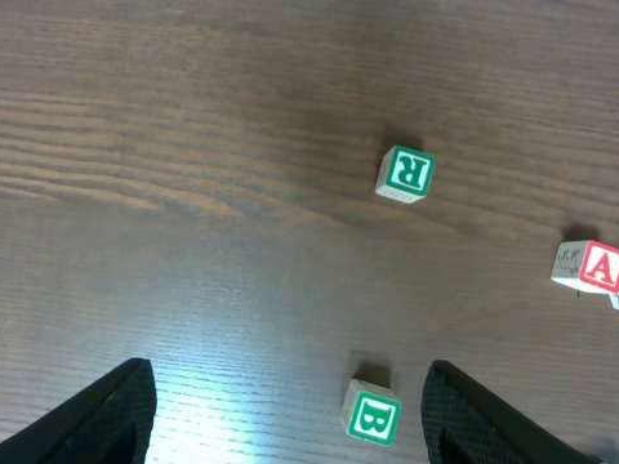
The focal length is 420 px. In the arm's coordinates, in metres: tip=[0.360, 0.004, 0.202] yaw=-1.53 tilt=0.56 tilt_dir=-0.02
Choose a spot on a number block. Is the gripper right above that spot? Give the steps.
Number block: pixel (589, 263)
Where the gripper would land: (271, 309)
Error right in the image: about 0.217 m
Error up in the image: about 0.035 m
Image right, in the arm's axes = (cos(yaw), sin(yaw)) = (cos(-1.53), sin(-1.53)) = (0.041, -0.999)
Image up, in the arm's axes = (-sin(yaw), cos(yaw)) = (0.999, 0.041)
Move = error right * image right + error up * image up = 0.217 * (0.041, -0.999) + 0.035 * (0.999, 0.041) = (0.044, -0.215) m
Target = tip + move = (0.360, 0.004) + (0.044, -0.215) = (0.404, -0.211) m
Length of the move = sqrt(0.044^2 + (-0.215)^2) = 0.219 m
Lined up (within 0.02 m)? 0.219 >= 0.02, so no
